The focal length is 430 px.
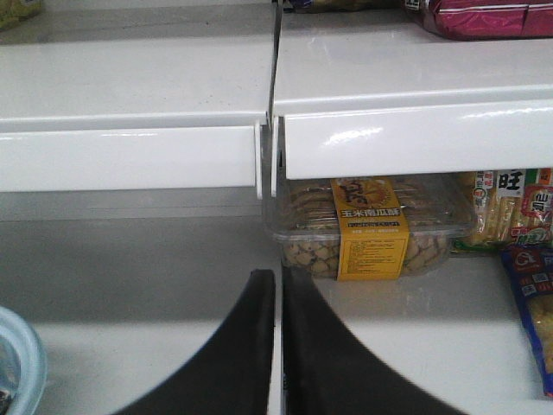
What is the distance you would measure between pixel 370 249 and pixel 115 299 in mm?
309

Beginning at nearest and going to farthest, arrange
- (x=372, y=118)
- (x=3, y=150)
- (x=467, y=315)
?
(x=372, y=118)
(x=3, y=150)
(x=467, y=315)

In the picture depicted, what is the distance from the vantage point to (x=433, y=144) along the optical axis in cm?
18.3

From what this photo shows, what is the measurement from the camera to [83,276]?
0.557 m

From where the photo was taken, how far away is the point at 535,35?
25.5 centimetres

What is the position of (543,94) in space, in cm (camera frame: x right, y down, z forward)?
(11.2, -4.2, 18.1)

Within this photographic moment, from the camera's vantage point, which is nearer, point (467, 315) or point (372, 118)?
point (372, 118)

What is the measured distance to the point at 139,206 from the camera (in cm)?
65.1

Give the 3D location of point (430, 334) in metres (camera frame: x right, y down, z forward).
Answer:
(0.161, 0.147, 0.450)

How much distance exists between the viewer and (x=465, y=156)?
0.184 metres

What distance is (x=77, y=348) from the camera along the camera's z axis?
0.461 m

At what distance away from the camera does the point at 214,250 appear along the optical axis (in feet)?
1.927

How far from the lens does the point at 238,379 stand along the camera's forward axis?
67mm

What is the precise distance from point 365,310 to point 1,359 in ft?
1.127

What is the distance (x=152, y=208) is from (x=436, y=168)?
533 millimetres

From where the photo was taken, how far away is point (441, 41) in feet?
0.887

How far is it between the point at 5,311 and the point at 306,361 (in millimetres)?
304

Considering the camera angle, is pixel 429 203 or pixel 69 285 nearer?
pixel 429 203

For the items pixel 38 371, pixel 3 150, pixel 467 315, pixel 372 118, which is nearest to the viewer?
pixel 372 118

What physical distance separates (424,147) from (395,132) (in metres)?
0.014

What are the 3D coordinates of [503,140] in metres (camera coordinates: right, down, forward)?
(0.095, -0.022, 0.181)

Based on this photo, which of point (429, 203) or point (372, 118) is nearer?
point (372, 118)

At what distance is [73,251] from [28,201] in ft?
0.415
